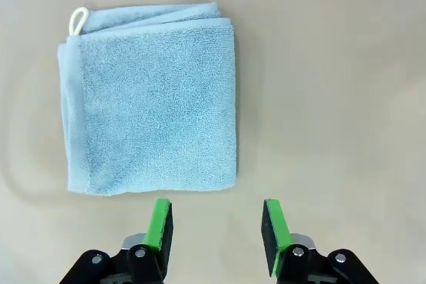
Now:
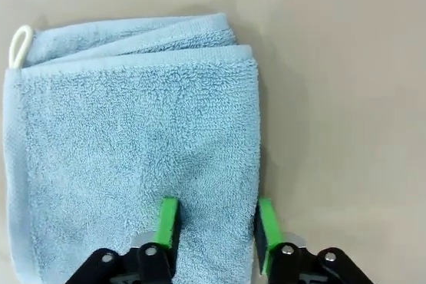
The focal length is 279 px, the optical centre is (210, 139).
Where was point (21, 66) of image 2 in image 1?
[80, 34]
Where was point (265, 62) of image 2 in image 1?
[238, 27]
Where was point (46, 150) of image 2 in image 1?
[99, 88]
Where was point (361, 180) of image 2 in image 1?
[298, 92]
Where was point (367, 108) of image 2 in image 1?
[296, 50]
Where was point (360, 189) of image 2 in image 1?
[298, 97]
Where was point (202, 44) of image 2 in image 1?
[204, 18]
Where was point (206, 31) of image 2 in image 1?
[206, 11]
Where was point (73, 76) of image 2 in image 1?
[125, 37]
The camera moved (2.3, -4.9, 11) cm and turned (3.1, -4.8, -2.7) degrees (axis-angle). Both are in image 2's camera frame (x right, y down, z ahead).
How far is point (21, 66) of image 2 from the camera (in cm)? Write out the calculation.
Same point in image 1: (80, 34)
Lens distortion: too large to triangulate
Estimated depth: about 15.2 cm
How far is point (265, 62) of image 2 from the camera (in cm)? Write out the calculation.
Same point in image 1: (238, 27)
Lens distortion: too large to triangulate
Estimated depth: about 13.5 cm
